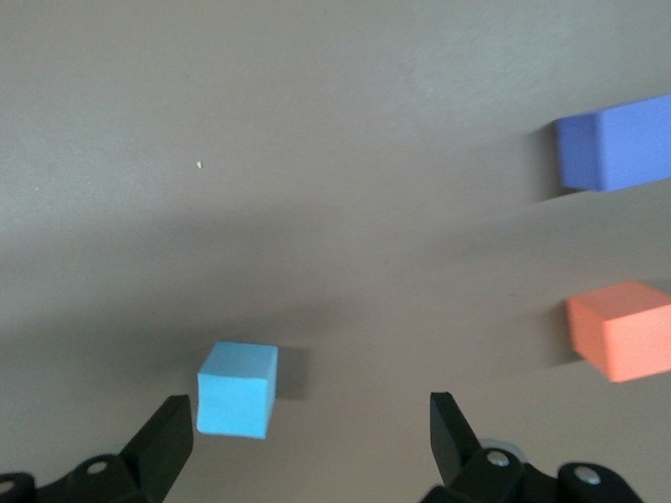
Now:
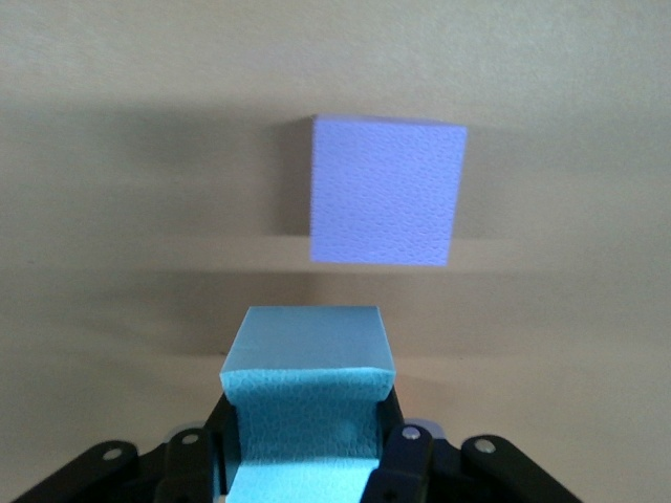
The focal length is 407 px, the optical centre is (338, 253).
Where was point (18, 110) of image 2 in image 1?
[383, 168]
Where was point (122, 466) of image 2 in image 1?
on the gripper
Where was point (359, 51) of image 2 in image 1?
[574, 79]
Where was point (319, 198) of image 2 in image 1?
[610, 153]
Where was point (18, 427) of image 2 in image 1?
[377, 388]
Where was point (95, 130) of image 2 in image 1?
[427, 167]
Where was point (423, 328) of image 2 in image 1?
[644, 240]
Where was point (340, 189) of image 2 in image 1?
[621, 145]
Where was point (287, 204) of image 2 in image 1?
[545, 180]
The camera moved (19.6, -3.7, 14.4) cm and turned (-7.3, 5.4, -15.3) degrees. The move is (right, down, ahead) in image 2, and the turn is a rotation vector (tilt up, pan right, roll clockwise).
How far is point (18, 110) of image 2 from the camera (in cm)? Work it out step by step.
Same point in image 1: (383, 168)
Lens distortion: small
Corrected for the turn = (383, 168) rotated by (7.3, -5.4, 15.3) degrees = (374, 124)
Shift in x = 374 - 18 = 356 px
Pixels from centre = 374 - 338 = 36 px
Depth = (focal length * move right - pixels from centre * move ahead) / shift = (407 * 19.6 - 36 * 14.4) / 356 = (7977.2 - 518.4) / 356 = 7458.8 / 356 = 21.0 cm
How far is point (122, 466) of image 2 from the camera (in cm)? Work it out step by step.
Same point in image 1: it moves with the camera, so can't triangulate
Estimated depth: about 10.2 cm
